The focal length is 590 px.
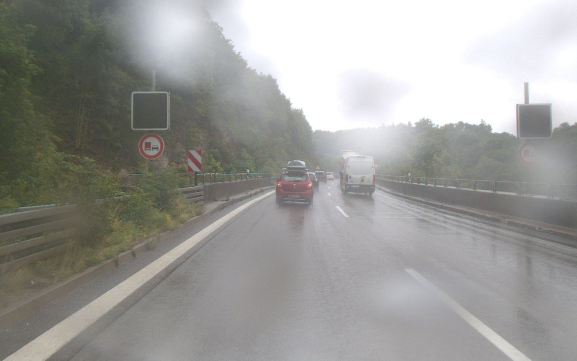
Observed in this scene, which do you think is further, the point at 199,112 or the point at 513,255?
the point at 513,255

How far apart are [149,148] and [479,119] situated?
10.7 metres

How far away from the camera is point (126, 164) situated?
17.6 m

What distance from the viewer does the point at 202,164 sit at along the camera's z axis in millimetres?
22088

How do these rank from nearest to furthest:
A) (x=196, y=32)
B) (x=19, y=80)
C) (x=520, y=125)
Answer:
(x=19, y=80)
(x=196, y=32)
(x=520, y=125)

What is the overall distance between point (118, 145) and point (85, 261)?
32.1ft

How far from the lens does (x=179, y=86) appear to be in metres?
17.7

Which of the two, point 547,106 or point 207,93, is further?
point 547,106

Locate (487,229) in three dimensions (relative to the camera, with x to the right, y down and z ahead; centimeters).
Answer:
(659, 153, 1954)

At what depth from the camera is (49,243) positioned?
8.63 meters

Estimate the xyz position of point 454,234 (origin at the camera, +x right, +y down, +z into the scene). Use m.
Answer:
(5.55, 1.72, 19.78)

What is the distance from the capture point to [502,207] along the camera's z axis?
19275 mm

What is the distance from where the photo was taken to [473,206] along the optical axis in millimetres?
19514

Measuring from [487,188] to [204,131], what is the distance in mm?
9457

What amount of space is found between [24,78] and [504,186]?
572 inches

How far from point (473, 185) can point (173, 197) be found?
982 cm

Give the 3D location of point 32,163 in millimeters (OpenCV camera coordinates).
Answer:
(-5940, -387, 13994)

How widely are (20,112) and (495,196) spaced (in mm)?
14361

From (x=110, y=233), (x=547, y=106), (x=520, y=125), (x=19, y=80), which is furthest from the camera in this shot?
(x=547, y=106)

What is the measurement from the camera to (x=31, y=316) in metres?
6.20

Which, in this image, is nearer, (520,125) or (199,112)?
(199,112)

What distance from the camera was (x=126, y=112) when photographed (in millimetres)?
17572

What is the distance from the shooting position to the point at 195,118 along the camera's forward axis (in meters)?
17.9
